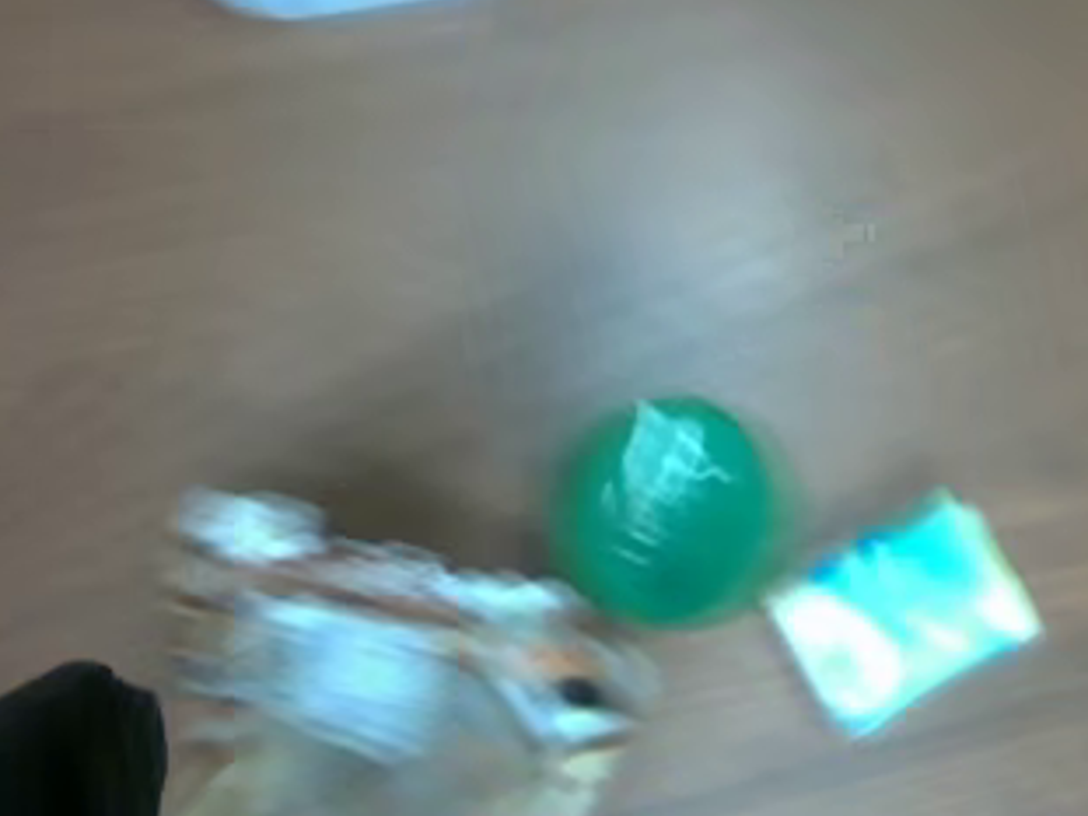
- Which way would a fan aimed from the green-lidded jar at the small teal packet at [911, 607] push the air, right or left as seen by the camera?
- Right.
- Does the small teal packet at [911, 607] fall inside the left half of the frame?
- No.
